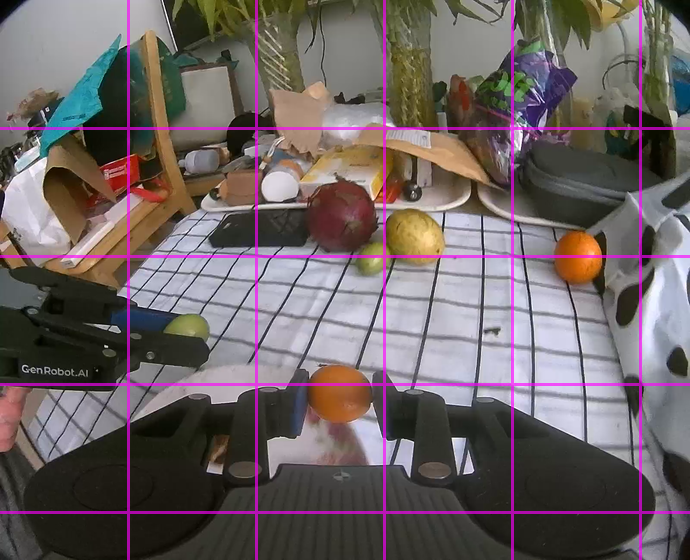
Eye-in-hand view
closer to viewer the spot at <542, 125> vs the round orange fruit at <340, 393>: the round orange fruit at <340, 393>
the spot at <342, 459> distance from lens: 0.185 m
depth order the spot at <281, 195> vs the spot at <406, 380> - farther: the spot at <281, 195>
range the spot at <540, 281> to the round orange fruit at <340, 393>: 0.251 m
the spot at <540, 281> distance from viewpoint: 0.273 m
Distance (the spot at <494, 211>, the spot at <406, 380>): 0.238 m
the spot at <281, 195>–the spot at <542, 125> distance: 0.374 m
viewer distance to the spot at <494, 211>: 0.343 m
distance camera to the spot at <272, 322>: 0.302 m
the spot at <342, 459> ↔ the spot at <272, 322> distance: 0.156 m
